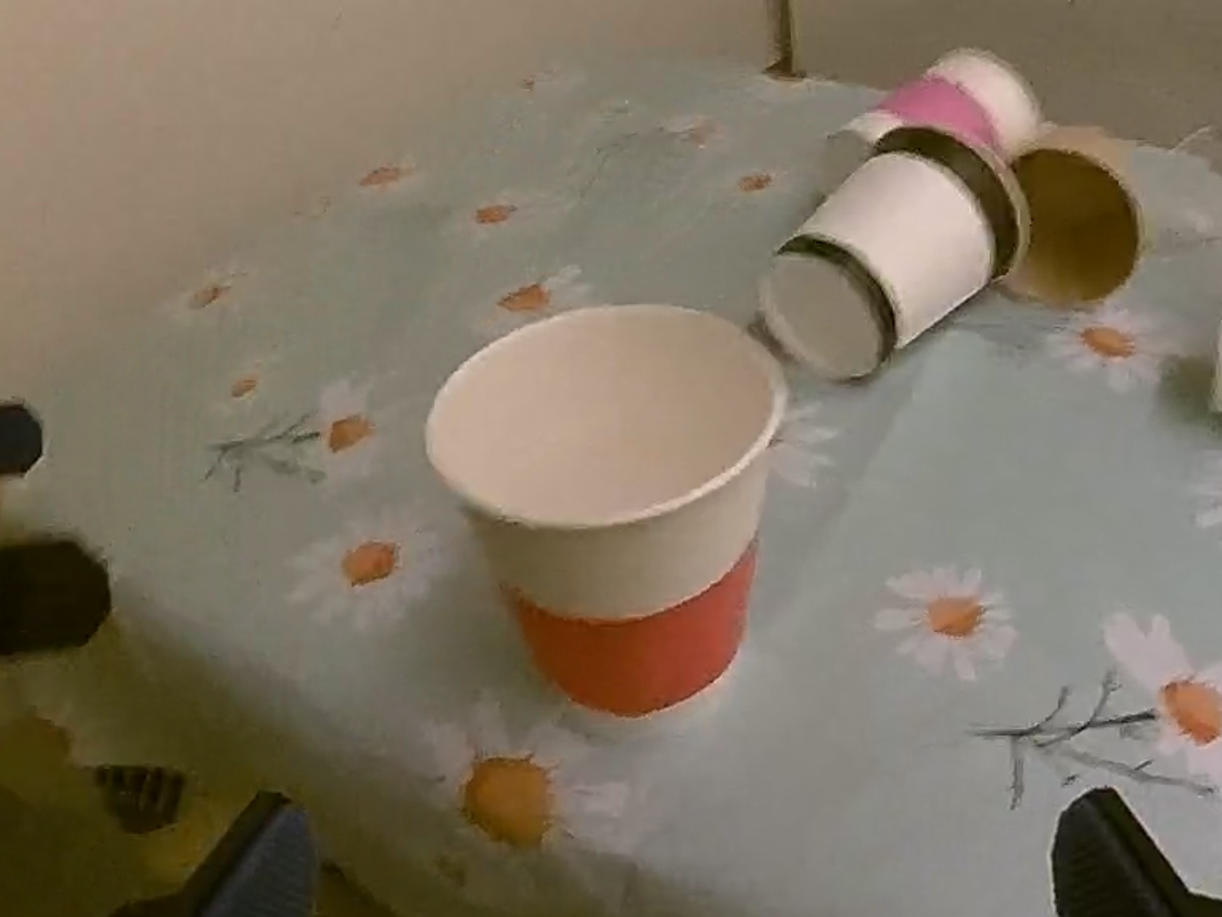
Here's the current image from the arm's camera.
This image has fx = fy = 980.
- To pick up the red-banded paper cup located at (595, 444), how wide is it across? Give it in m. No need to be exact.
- roughly 0.07 meters
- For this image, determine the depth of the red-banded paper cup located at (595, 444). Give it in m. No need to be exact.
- roughly 0.20 meters
